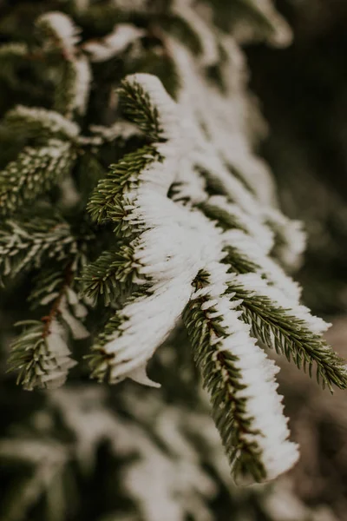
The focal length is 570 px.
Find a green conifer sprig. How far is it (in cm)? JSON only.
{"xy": [223, 387], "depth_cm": 26.7}
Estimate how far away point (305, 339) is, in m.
0.296
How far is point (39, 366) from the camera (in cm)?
30.3
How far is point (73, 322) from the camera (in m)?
0.340
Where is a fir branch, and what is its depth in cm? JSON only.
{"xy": [237, 383], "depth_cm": 26.6}
